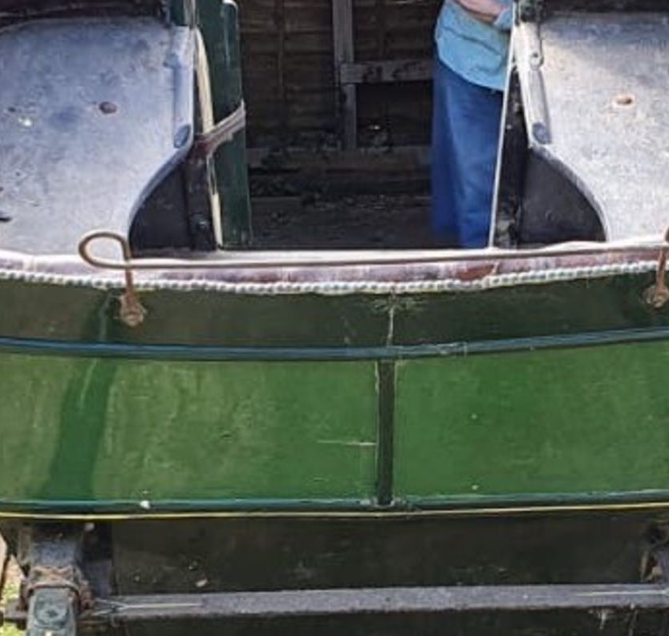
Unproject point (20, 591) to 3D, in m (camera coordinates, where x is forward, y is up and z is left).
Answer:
(2.33, -0.34, 0.38)

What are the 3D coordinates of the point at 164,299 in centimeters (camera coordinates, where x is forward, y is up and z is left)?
(198, 2, 18)

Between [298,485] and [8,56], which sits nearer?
[298,485]

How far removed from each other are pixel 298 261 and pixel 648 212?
41.6 inches

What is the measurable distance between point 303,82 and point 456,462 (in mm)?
8201

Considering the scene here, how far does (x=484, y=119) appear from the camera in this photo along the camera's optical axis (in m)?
5.21

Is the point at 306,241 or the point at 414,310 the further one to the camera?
the point at 306,241

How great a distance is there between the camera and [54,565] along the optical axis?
2.27m

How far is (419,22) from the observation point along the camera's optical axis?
1008 cm

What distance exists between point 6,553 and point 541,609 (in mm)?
885

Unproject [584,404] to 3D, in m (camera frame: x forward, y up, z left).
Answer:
(2.07, -0.10, -0.28)

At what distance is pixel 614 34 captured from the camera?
364cm

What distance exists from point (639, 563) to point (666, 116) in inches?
48.7

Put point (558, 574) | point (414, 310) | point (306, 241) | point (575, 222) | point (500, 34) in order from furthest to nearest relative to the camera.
point (306, 241) → point (500, 34) → point (575, 222) → point (558, 574) → point (414, 310)

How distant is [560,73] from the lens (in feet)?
11.6

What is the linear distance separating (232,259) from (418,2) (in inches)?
310

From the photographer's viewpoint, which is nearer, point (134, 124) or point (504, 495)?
point (504, 495)

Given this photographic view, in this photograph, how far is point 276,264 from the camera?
7.20 ft

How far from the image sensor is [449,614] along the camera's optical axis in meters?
2.33

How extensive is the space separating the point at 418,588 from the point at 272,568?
7.3 inches

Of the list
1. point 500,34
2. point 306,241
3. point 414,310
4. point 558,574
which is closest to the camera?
point 414,310

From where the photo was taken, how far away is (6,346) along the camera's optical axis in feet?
6.64

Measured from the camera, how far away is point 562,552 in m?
2.36
